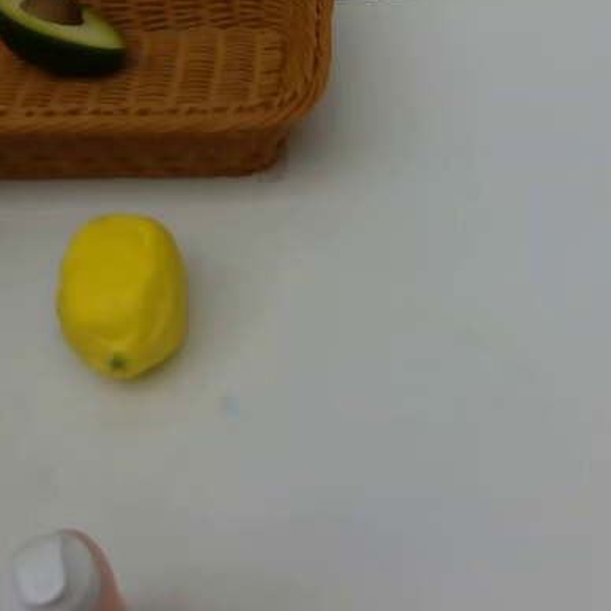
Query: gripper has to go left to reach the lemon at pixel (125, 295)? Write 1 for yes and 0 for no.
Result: 1
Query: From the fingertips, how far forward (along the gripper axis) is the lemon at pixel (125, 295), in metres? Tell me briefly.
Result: I'd say 0.287 m.
